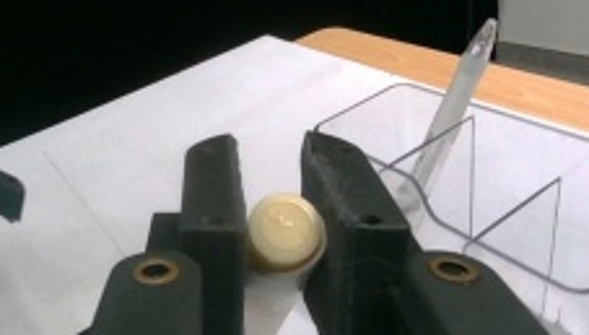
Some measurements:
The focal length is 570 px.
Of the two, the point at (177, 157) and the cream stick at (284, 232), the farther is the point at (177, 157).
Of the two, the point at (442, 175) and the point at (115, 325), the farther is the point at (442, 175).
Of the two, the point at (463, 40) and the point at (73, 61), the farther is the point at (463, 40).
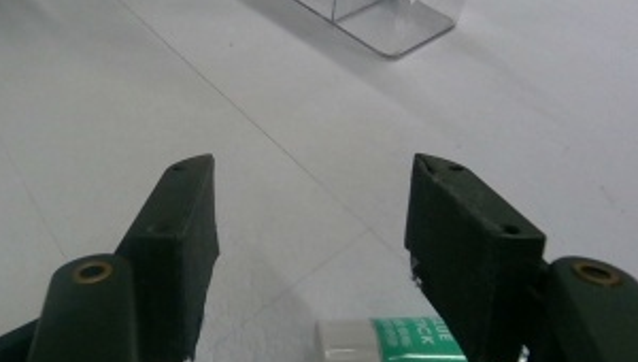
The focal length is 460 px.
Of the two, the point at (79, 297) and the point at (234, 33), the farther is the point at (234, 33).
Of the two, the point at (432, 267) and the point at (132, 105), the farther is the point at (132, 105).
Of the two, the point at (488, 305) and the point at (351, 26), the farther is the point at (351, 26).
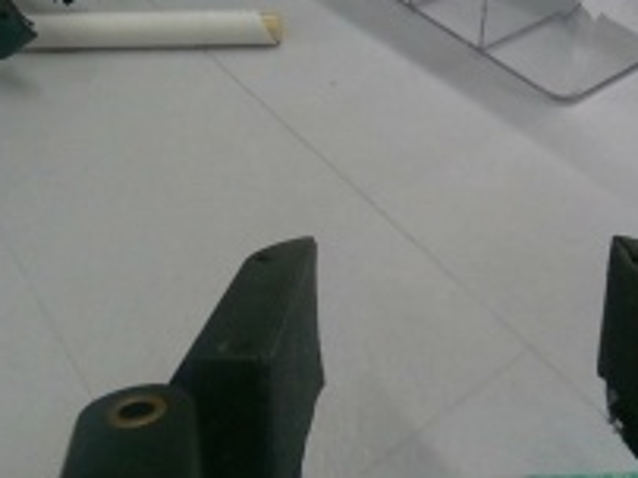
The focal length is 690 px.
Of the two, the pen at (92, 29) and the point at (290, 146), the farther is the pen at (92, 29).
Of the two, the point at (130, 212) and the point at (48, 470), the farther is the point at (130, 212).
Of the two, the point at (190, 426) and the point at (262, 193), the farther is the point at (262, 193).
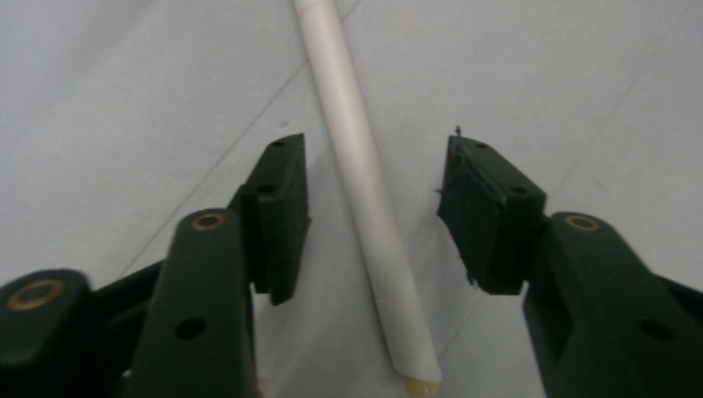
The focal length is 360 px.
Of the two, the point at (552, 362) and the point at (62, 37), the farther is the point at (62, 37).
